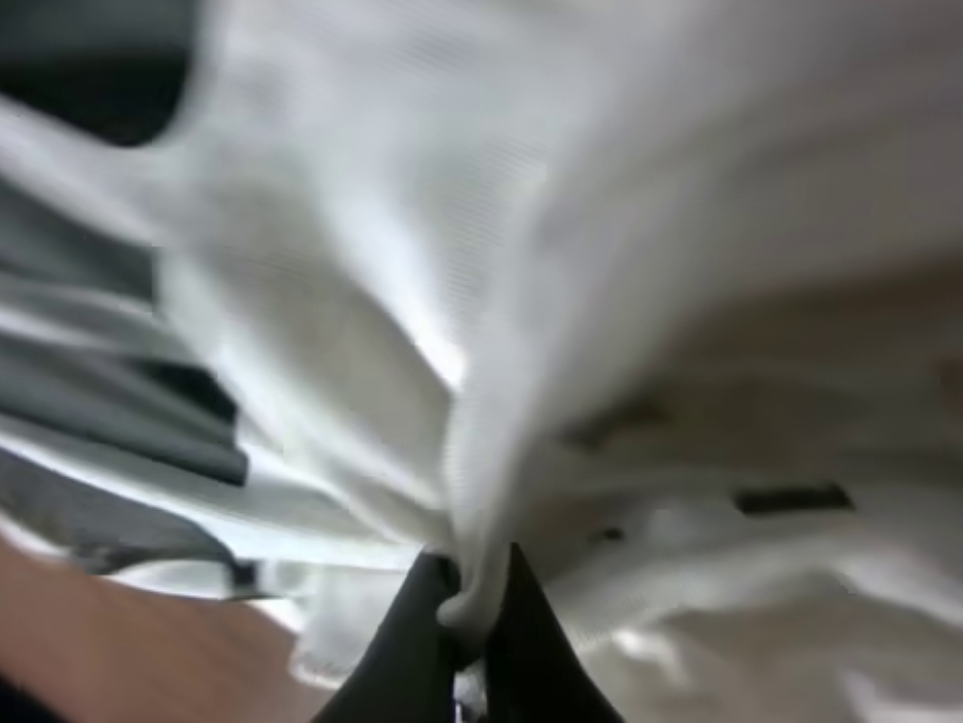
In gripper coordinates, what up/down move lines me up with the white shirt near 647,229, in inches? It's 1.9 in up in the gripper's frame.
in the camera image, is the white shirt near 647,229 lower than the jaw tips No.
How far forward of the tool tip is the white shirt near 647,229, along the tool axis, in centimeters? Roughly 2.2 cm ahead of the tips.
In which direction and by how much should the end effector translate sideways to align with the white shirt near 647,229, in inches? Estimate: 1.0 in to the right.
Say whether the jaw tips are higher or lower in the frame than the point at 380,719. The jaw tips are higher in the frame.
